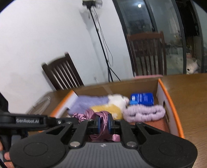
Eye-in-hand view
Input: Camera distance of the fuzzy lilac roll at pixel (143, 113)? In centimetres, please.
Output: ~20.5 cm
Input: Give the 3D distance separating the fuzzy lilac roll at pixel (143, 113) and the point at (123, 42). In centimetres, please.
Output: ~161.2 cm
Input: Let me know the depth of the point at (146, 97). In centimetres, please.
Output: ~27.5 cm
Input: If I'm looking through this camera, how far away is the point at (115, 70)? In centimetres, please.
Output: ~181.0 cm
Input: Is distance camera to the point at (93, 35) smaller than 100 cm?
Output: No
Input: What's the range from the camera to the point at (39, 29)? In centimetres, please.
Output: ~59.4 cm
